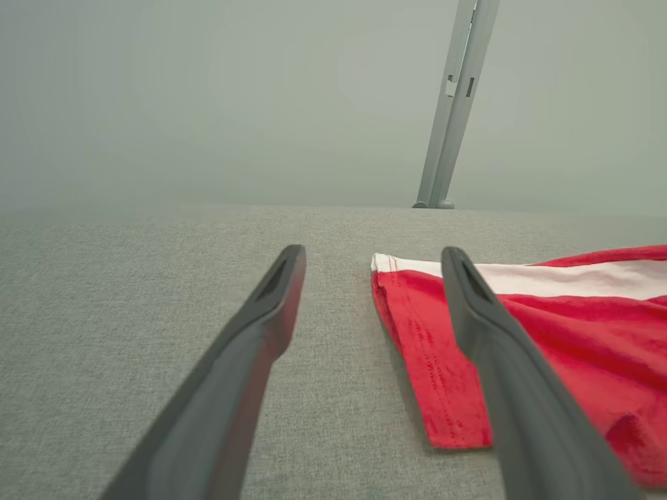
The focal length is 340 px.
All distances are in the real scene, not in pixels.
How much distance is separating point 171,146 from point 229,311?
20.44 inches

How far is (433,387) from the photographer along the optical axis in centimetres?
20.3

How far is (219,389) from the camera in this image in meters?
0.066

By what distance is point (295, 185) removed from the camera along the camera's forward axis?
28.04 inches

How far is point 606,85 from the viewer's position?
2.076ft

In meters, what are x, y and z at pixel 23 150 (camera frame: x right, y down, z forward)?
(-0.574, -0.185, 0.635)

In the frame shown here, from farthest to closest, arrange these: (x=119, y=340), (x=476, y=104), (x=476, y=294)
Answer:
(x=476, y=104) → (x=119, y=340) → (x=476, y=294)

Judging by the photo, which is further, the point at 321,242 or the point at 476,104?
the point at 476,104

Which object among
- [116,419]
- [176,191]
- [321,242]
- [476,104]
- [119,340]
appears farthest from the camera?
[176,191]

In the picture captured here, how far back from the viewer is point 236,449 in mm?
65

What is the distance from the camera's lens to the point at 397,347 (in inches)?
9.11

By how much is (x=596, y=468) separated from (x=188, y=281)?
27.9cm

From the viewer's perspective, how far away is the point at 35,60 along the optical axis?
21.81 inches

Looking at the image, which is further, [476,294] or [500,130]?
[500,130]

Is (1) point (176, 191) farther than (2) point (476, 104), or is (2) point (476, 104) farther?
(1) point (176, 191)

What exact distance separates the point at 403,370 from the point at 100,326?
0.677 ft

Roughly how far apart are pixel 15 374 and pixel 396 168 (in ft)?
2.117

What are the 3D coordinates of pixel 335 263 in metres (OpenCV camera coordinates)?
(0.003, 0.012, 0.309)

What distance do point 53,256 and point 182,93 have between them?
0.412 m

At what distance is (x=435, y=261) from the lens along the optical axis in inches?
12.52

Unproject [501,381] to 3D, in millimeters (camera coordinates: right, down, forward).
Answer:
(34, 27, 66)

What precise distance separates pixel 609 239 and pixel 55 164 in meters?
0.926

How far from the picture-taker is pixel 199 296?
0.265 meters
